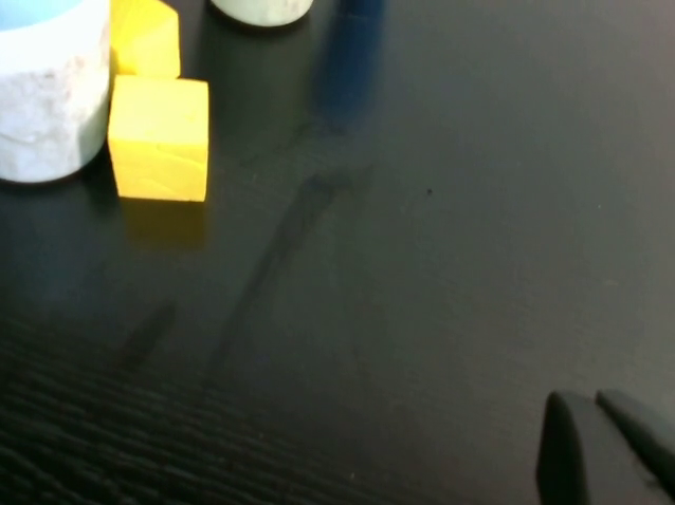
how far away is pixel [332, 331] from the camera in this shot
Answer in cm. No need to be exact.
The depth is 27 centimetres.
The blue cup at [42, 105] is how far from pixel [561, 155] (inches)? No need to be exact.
Looks like 10 inches.
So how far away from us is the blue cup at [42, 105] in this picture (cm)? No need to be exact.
It's about 24 centimetres away.
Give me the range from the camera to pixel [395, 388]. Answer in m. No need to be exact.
Pixel [395, 388] sits about 0.26 metres away.
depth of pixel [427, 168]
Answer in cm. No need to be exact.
Estimated at 33 centimetres.
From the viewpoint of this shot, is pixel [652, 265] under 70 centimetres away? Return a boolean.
true
